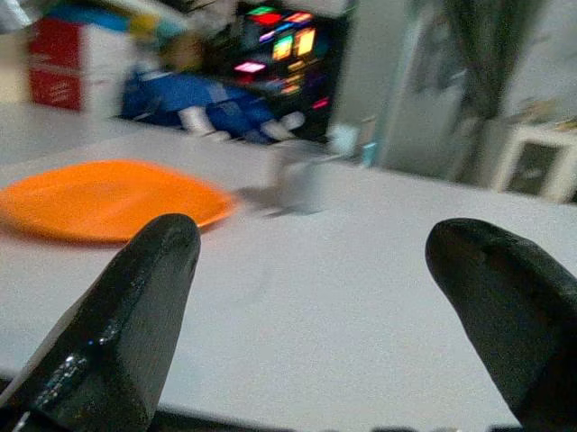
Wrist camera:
Q1. Say the depth of point x=501, y=292. Measure in centimeters.
A1. 7.4

Q2. Say the depth of point x=123, y=299. Measure in centimeters.
A2. 6.2

Q3. Say the depth of point x=270, y=137. Measure in centimeters.
A3. 97.8

Q4. Say the depth of point x=377, y=382. Measure in centimeters.
A4. 20.8

